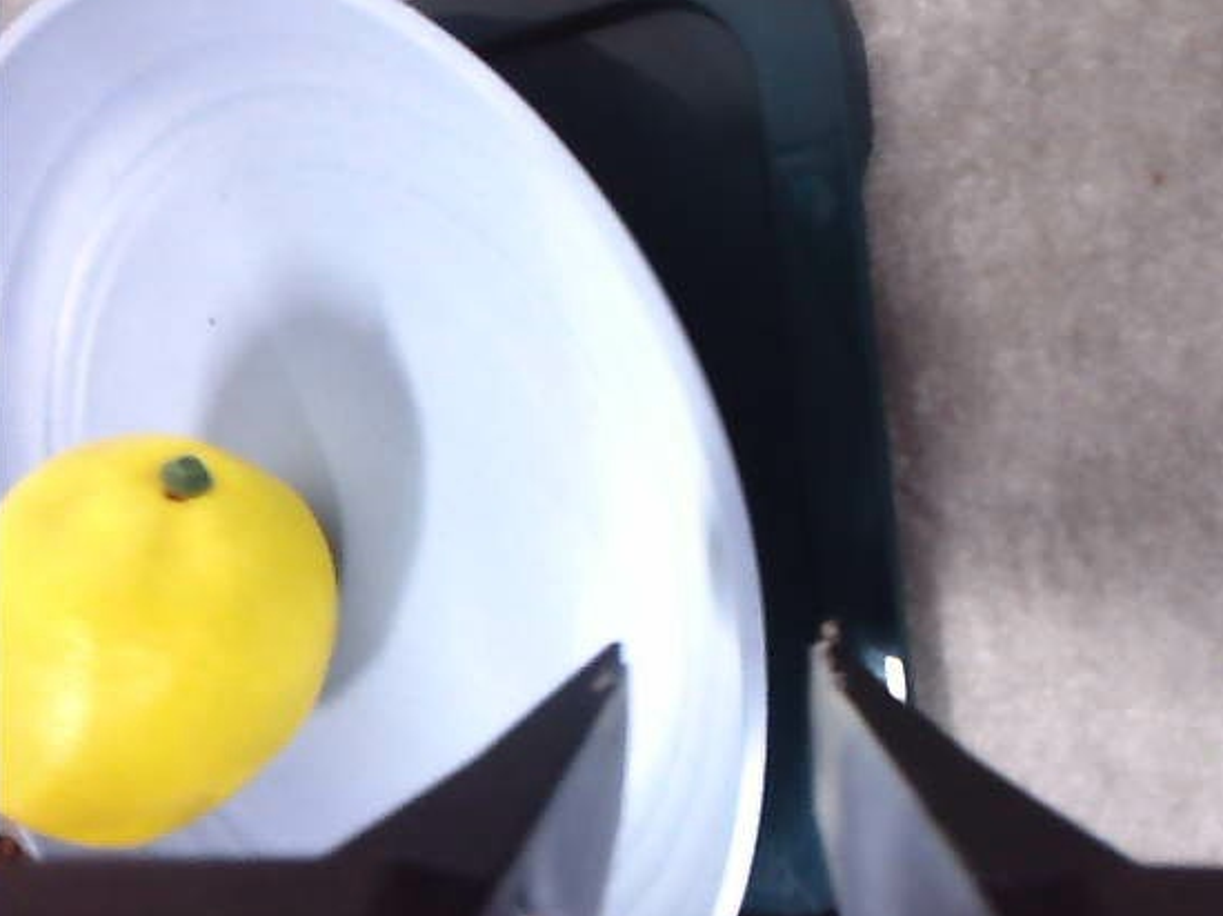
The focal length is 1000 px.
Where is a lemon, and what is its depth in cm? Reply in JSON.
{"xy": [147, 645], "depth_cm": 13.8}
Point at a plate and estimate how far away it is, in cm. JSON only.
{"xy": [439, 279], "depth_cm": 15.3}
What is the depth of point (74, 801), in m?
0.144
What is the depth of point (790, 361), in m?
0.137
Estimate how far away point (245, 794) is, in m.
0.207
